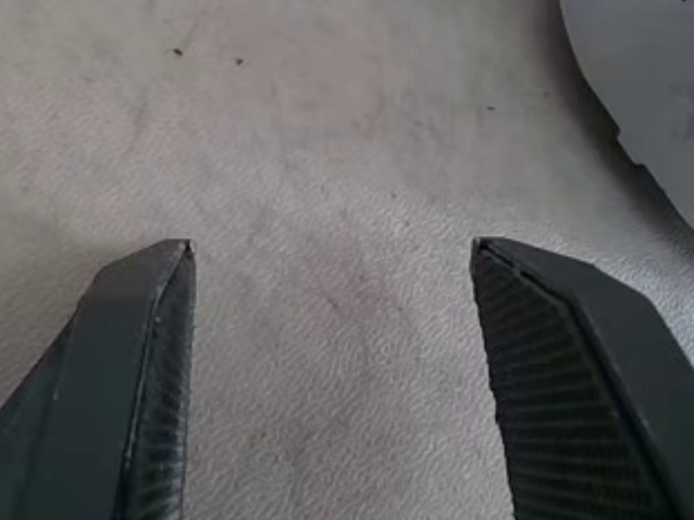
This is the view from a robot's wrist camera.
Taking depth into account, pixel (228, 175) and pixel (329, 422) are 3.3 centimetres apart.
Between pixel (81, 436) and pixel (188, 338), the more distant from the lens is pixel (188, 338).
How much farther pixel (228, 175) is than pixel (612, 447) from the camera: 3.9 centimetres.
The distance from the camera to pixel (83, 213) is 9.9 centimetres.
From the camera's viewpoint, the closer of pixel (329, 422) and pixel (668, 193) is pixel (329, 422).
